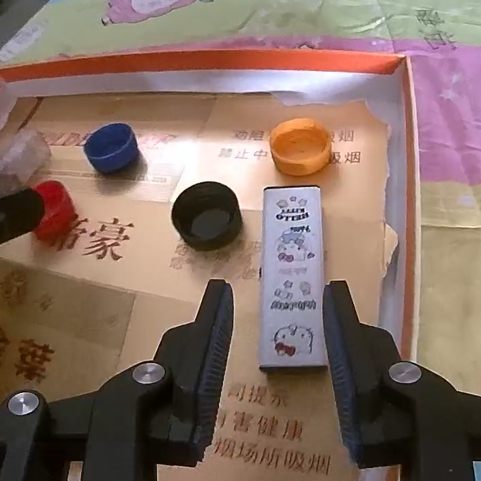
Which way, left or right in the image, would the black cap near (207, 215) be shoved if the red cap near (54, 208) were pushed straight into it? right
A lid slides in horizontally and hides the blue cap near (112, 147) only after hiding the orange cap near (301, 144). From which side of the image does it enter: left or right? right
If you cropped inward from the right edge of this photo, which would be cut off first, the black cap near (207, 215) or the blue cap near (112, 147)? the black cap
